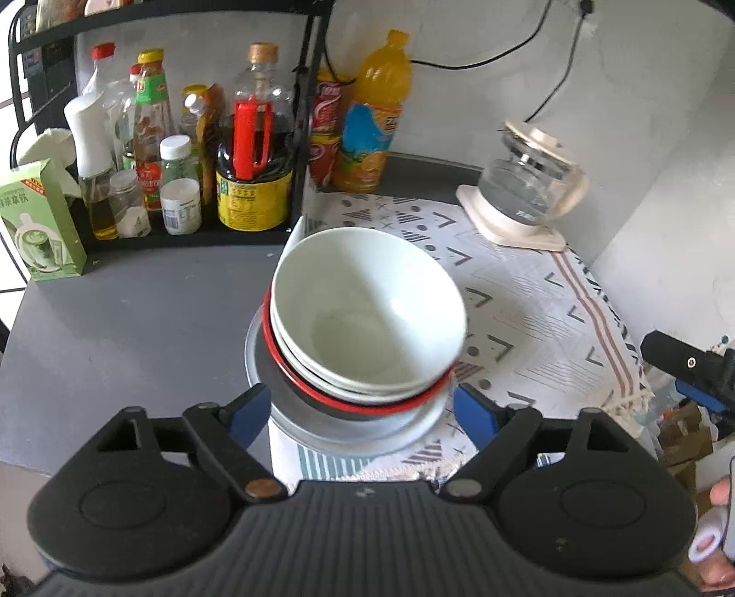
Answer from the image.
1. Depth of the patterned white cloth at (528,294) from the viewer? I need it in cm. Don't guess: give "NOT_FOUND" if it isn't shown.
52.2 cm
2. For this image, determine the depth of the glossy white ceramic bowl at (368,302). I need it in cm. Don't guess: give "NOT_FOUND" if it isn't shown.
33.4 cm
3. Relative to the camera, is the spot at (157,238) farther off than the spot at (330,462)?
yes
